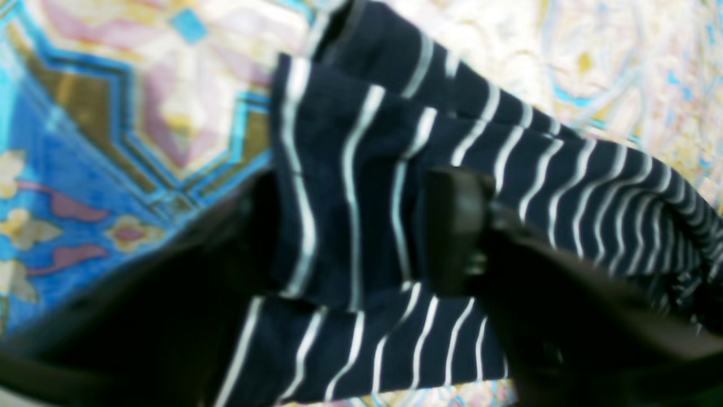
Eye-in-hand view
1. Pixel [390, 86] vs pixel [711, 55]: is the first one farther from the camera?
no
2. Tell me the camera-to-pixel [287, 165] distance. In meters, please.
0.10 m
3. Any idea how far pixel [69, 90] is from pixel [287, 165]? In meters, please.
0.06 m
